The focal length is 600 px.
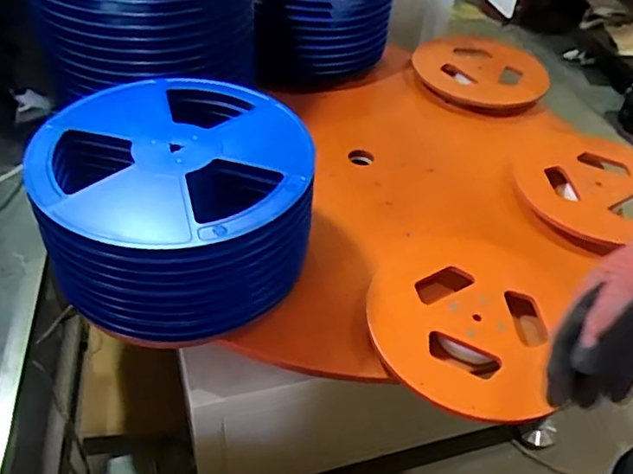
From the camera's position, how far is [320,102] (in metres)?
1.144

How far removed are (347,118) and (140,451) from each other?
739 millimetres

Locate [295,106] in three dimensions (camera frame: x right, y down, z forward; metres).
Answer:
(-0.040, -0.244, 1.126)

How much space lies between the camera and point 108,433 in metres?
1.127

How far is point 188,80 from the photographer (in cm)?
81.0

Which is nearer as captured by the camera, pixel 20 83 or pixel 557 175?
pixel 557 175

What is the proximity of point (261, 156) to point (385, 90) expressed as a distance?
60.0 centimetres

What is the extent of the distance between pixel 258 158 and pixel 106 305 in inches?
9.24

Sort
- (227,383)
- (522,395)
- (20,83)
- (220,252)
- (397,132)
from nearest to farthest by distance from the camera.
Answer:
1. (220,252)
2. (522,395)
3. (227,383)
4. (397,132)
5. (20,83)

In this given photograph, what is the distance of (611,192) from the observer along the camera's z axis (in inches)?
38.10

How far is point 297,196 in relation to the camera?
650mm

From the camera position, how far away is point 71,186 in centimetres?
77.2

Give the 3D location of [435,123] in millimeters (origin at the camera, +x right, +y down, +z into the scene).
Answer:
(224, -214, 1131)

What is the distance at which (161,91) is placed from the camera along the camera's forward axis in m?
0.806

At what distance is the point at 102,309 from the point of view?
66.4cm

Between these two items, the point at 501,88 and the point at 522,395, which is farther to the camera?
the point at 501,88

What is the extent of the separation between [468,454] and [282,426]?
46.9 centimetres

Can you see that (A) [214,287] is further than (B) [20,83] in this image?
No

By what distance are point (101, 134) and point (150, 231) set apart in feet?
0.579

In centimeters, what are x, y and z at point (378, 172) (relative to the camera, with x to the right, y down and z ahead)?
(10.6, -11.0, 102.6)

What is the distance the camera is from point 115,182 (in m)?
0.643

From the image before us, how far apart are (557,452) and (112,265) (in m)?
0.952

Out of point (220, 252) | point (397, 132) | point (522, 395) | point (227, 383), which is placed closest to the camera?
point (220, 252)
